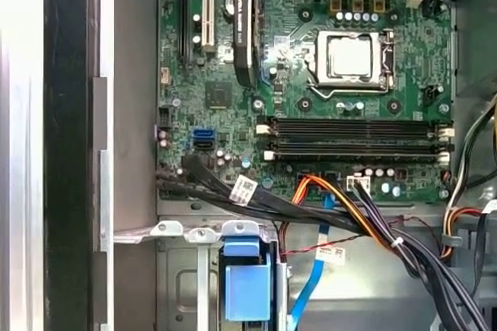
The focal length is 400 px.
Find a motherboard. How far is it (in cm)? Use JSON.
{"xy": [300, 70], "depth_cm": 32.6}
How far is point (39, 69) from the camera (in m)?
0.334
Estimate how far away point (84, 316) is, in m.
0.167
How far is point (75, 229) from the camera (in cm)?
16.5
